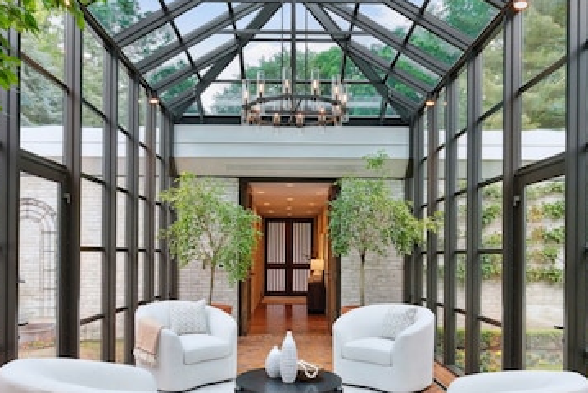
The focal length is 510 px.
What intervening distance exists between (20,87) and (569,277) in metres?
4.22

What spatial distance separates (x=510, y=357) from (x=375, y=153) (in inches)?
176

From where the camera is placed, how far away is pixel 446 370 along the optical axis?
19.4ft

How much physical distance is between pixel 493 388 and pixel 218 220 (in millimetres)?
4977

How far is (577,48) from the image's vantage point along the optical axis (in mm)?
3825

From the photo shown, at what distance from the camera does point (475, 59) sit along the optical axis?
585cm

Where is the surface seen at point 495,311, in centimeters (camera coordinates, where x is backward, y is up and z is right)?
(-504, -117, 203)

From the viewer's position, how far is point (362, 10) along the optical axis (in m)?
6.40

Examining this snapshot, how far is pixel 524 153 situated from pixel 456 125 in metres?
1.77

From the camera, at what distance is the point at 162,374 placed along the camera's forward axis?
468 centimetres

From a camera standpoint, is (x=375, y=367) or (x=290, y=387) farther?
(x=375, y=367)

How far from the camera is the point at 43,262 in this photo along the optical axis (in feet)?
13.9

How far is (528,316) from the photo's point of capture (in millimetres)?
4425

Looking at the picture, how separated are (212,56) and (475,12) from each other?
365 centimetres

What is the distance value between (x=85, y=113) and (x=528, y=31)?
14.0 feet

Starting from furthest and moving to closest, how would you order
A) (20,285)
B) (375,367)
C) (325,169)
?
(325,169)
(375,367)
(20,285)

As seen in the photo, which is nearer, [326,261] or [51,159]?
[51,159]

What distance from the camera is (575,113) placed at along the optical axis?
378 cm

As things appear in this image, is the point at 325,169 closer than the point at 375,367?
No

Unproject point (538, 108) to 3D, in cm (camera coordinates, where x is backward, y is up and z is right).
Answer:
(-444, 74, 209)

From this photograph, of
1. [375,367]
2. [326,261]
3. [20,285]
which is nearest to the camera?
[20,285]

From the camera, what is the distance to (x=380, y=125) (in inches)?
336

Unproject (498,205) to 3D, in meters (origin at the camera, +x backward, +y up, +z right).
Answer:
(-5.11, -0.10, 2.05)
